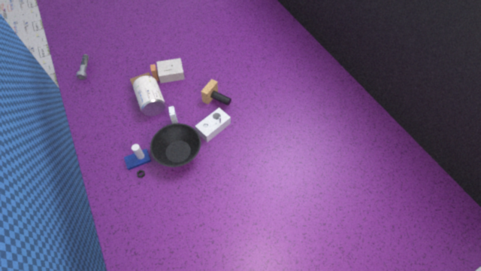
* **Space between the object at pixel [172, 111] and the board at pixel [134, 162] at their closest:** 10.2 cm
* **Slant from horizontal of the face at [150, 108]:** 90°
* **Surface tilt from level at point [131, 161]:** 1°
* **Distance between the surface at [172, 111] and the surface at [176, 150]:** 11.4 cm
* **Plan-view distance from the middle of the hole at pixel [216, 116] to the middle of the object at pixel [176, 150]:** 15.2 cm
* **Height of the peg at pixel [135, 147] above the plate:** 5.2 cm
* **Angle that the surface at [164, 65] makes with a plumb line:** 89°
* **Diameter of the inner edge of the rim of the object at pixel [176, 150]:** 13.0 cm
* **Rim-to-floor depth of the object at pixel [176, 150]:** 4.2 cm
